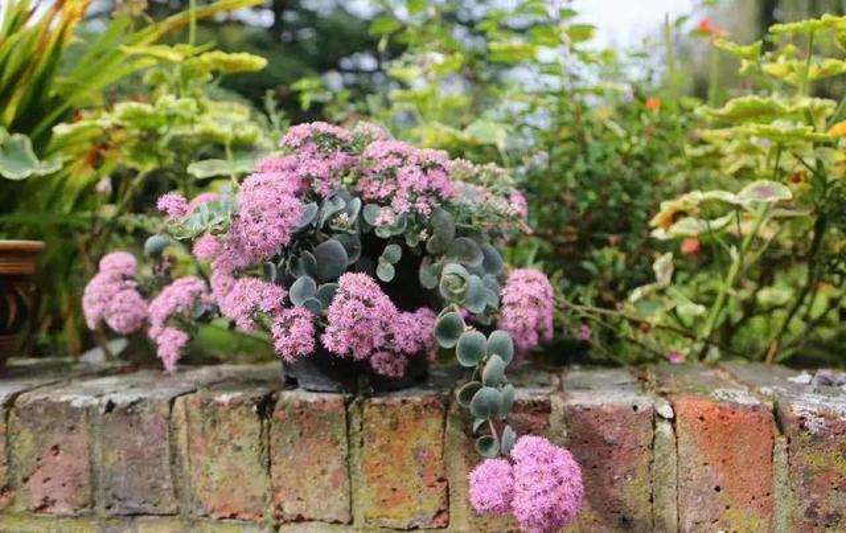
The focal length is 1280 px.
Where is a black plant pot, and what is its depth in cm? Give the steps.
Pixel: (349, 374)
Opposite edges: (283, 370), (426, 376)
Apparent span = sqrt((426 - 283)^2 + (376 - 370)^2) = 143 px
Real span ≈ 14.2 cm
Distance = focal length * real span / apparent span = 1280 * 14.2 / 143 = 127.1 cm
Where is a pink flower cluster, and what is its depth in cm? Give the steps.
Pixel: (376, 327)
Opposite edges: (332, 303), (427, 352)
Apparent span = sqrt((427 - 332)^2 + (352 - 303)^2) = 107 px
Real span ≈ 10.0 cm
Distance = focal length * real span / apparent span = 1280 * 10.0 / 107 = 119.6 cm
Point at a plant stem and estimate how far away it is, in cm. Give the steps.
Pixel: (729, 283)
Opposite edges: (699, 359), (767, 205)
Apparent span = sqrt((767 - 699)^2 + (359 - 205)^2) = 168 px
Real span ≈ 19.3 cm
Distance = focal length * real span / apparent span = 1280 * 19.3 / 168 = 147.0 cm
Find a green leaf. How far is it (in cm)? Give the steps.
Pixel: (220, 168)
Opposite edges: (187, 169), (254, 165)
Apparent span = sqrt((254 - 187)^2 + (169 - 165)^2) = 67 px
Real span ≈ 8.0 cm
Distance = focal length * real span / apparent span = 1280 * 8.0 / 67 = 152.8 cm
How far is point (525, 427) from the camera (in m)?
1.236
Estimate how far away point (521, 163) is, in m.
1.734
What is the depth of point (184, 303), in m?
1.349
